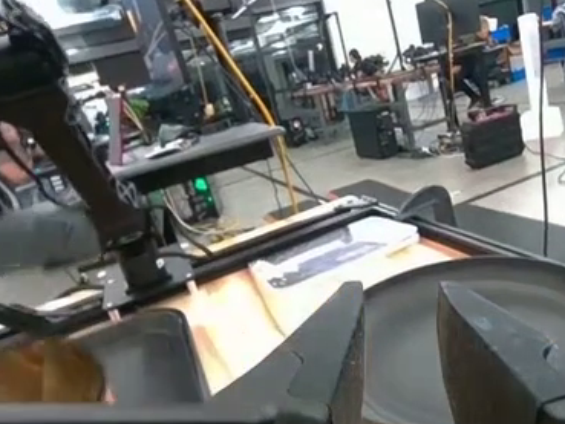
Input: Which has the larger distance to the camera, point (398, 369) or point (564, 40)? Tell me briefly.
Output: Point (564, 40) is the more distant one.
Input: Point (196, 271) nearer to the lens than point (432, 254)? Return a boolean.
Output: False
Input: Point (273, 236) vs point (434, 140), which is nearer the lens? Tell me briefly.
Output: Point (273, 236) is closest.
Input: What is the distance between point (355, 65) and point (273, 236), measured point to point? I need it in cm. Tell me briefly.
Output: Around 484.7 cm.
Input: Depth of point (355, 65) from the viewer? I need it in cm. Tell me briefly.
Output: Estimated at 531.6 cm.
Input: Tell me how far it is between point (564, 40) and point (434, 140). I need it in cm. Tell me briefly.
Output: roughly 170.9 cm
